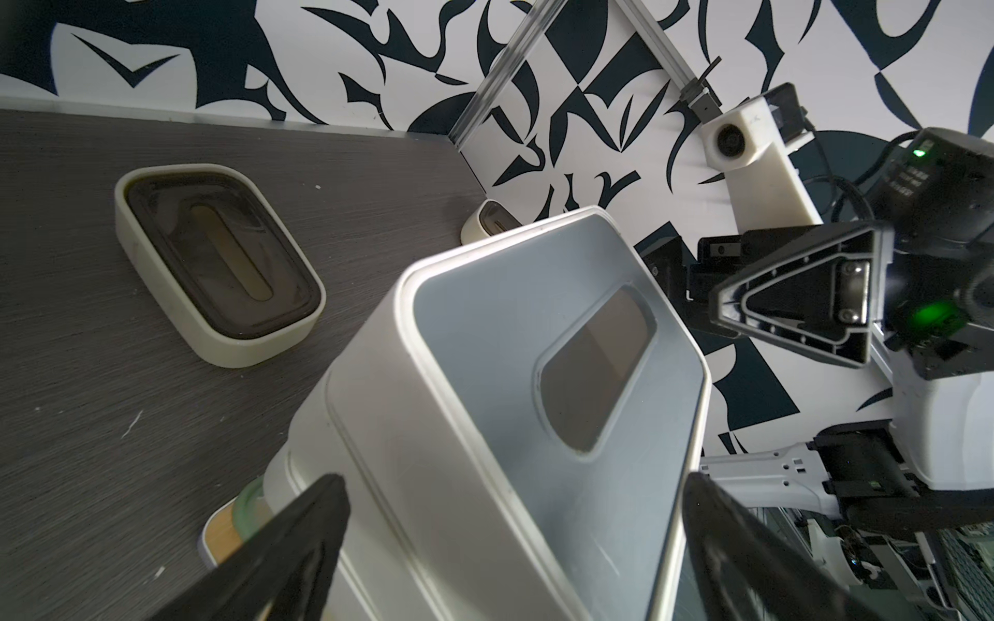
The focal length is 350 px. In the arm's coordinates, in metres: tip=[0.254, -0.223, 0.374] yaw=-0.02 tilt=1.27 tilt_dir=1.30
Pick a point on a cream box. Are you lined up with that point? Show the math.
Cream box: pixel (216, 262)
Spot straight below the gripper: (506, 495)
Gap right in the picture ≈ -0.146 m
Gap up in the picture ≈ 0.227 m
Picture right, in the arm's axes = (cos(yaw), sin(yaw)) = (cos(-0.02), sin(-0.02)) = (1.000, -0.020)
Picture up, in the arm's axes = (-sin(yaw), cos(yaw)) = (0.020, 1.000)
Move = gap right × picture right + gap up × picture up = -0.146 × (1.000, -0.020) + 0.227 × (0.020, 1.000) = (-0.141, 0.230) m
Target = tip + move = (0.254, -0.223) + (-0.141, 0.230) = (0.113, 0.007) m
Distance to move = √((-0.141)² + 0.230²) = 0.270 m
Lined up (within 0.02 m)? 0.270 ≥ 0.02, so no
